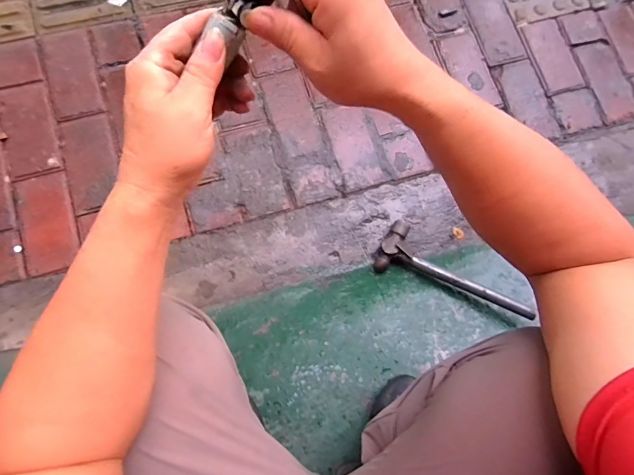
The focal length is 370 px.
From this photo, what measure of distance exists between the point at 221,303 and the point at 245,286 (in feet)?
0.20

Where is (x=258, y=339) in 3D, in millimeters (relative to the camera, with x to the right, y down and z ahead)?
(-121, 209, 763)

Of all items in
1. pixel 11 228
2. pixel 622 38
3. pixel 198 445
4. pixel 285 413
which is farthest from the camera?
pixel 622 38

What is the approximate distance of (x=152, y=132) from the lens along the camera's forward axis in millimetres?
243

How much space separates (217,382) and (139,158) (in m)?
0.23

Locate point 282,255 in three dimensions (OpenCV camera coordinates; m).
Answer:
(-0.078, 0.041, 0.840)

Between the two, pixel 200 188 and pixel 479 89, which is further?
pixel 479 89

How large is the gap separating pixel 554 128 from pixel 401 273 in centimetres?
58.7

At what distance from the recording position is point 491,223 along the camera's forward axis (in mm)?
324

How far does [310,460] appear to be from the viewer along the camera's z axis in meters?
0.67

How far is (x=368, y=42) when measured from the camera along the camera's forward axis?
23.7 cm

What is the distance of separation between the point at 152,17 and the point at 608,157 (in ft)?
4.00

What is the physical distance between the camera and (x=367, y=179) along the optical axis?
0.89 metres

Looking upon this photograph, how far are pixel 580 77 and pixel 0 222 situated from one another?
1.47 m

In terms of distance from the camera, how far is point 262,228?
847 millimetres

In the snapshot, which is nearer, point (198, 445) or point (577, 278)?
point (577, 278)

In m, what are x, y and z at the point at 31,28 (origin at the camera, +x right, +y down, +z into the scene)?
(-0.706, -0.515, 0.920)

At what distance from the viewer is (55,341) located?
25.1 cm

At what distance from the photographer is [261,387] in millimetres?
717

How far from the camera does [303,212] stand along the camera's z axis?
86.7cm

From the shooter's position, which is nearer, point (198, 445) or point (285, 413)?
point (198, 445)

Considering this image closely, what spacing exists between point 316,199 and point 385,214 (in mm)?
166

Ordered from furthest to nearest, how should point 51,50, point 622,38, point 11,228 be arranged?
1. point 622,38
2. point 51,50
3. point 11,228
